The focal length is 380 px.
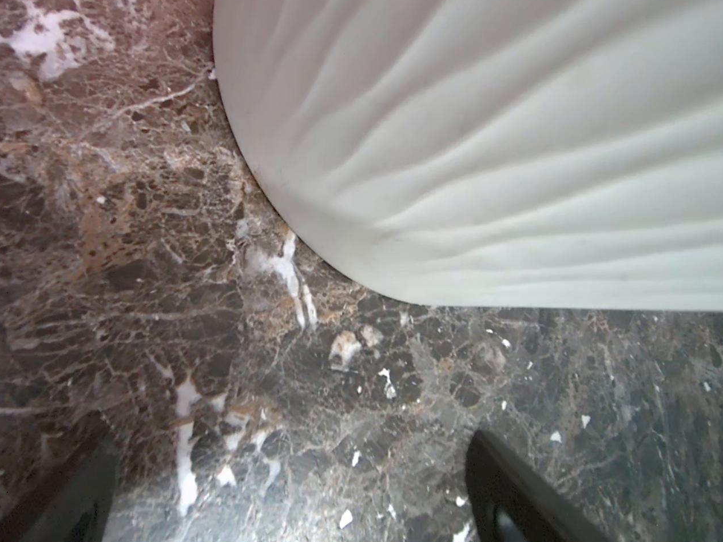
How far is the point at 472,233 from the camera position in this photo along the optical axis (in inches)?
4.00

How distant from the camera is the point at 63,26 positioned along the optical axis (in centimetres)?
11.6

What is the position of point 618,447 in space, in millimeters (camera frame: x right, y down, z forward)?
(144, 94, 267)

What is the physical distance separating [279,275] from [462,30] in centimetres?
11.2

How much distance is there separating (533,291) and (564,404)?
15.0 centimetres

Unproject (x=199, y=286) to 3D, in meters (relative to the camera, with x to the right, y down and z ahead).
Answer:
(-0.061, 0.005, 0.136)

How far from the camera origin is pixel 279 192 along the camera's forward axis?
0.142 meters

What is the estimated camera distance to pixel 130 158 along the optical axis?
0.126 metres

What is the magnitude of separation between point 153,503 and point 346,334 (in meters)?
0.090

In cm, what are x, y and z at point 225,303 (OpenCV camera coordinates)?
(-5.2, 1.1, 14.1)

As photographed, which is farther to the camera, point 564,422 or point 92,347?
point 564,422

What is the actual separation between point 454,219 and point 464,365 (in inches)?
4.85

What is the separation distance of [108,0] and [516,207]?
0.526 feet

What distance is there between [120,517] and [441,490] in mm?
131

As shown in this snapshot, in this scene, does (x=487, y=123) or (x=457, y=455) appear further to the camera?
(x=457, y=455)

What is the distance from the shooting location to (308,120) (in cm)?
10.3

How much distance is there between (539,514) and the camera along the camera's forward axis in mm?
81

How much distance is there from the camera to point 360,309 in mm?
176

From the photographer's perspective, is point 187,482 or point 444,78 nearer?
point 444,78

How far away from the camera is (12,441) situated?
0.100 m

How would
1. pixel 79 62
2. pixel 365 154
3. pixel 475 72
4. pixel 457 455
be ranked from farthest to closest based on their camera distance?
pixel 457 455
pixel 79 62
pixel 365 154
pixel 475 72

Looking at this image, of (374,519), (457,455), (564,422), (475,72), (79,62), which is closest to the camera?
(475,72)

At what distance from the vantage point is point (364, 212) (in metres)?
0.116
